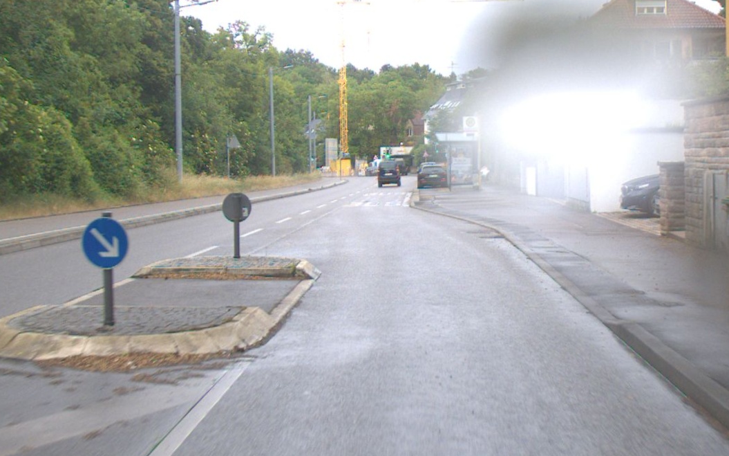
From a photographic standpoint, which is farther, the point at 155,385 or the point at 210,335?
the point at 210,335

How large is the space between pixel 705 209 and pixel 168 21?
48776 millimetres

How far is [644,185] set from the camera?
27720mm

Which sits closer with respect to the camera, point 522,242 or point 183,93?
point 522,242

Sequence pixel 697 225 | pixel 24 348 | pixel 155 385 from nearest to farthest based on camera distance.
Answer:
pixel 155 385 < pixel 24 348 < pixel 697 225

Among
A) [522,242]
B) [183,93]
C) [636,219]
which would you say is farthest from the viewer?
[183,93]

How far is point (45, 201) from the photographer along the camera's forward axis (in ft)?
108

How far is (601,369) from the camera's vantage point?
327 inches

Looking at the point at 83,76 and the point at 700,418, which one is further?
the point at 83,76

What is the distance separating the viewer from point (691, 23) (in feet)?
210

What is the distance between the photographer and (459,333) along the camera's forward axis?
10.0m

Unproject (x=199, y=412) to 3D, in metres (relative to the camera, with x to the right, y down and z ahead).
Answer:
(-1.00, 1.06, 6.95)

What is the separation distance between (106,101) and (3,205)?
64.2 ft

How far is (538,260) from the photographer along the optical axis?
17522mm

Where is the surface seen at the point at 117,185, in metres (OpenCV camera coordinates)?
(-8.67, -1.48, 40.23)

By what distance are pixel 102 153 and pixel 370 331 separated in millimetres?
31173

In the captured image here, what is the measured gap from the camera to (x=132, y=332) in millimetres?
9163

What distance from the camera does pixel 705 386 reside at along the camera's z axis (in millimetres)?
7272

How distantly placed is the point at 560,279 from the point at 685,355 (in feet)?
21.5

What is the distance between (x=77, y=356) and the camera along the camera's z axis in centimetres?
890

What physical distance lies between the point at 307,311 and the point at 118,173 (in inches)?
1168

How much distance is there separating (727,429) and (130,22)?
5044 cm

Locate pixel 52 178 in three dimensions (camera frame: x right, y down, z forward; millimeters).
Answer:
(-9639, -1466, 35428)
